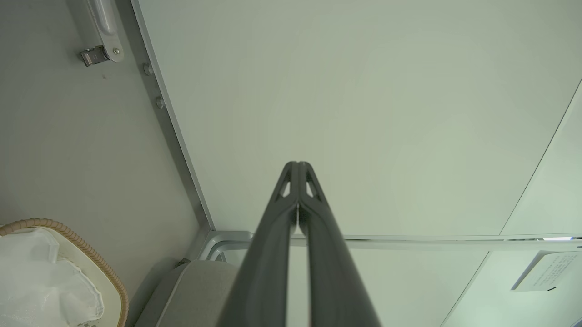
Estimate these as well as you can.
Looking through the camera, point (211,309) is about 532 mm away.
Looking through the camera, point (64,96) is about 410 mm away.
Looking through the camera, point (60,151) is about 404 mm away.
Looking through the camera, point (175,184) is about 758 mm away.
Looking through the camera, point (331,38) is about 500 mm away.
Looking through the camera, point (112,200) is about 516 mm away.
